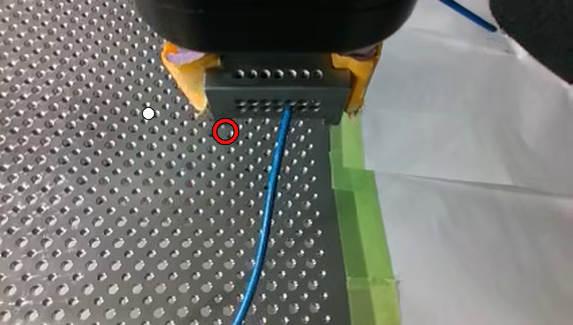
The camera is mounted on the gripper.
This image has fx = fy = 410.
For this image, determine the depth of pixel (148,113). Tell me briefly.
439 millimeters.
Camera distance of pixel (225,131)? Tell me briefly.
Roughly 448 millimeters.
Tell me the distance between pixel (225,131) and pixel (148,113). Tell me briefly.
Roughly 84 millimeters in a straight line.
